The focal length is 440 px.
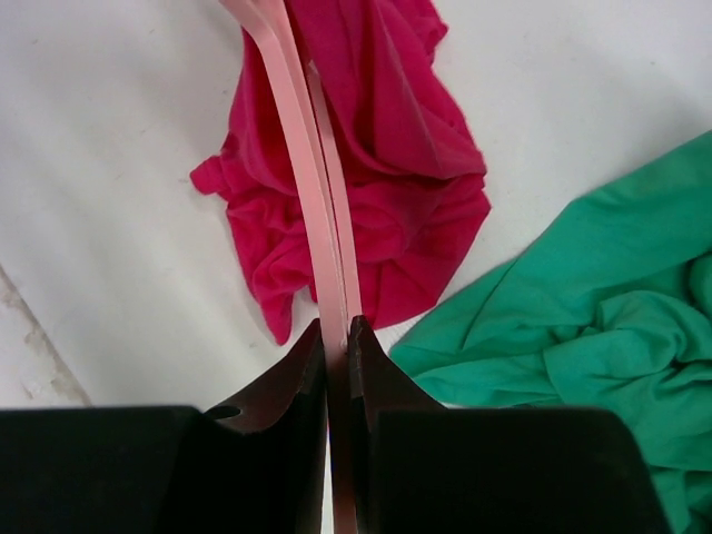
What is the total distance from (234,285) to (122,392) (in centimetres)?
10.9

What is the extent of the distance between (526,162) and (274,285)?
0.747 feet

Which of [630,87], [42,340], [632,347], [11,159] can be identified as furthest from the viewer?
[630,87]

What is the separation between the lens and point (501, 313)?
12.73 inches

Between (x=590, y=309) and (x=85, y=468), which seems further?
(x=590, y=309)

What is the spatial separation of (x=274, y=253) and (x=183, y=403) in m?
0.13

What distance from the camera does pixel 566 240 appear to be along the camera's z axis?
0.34m

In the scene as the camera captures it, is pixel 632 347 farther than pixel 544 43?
No

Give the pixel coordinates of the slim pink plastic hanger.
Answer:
[317,223]

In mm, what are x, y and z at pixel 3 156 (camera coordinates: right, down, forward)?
(-280, -90, 343)

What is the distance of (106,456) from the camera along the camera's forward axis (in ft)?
0.10

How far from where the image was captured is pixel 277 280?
28.9cm

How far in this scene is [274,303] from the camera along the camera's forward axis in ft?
0.97

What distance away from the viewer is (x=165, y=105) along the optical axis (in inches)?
14.02

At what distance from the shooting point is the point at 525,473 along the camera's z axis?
31 millimetres

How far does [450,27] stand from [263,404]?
0.40m

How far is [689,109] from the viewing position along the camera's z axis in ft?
1.23

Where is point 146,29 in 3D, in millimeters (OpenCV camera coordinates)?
(-179, -204, 368)
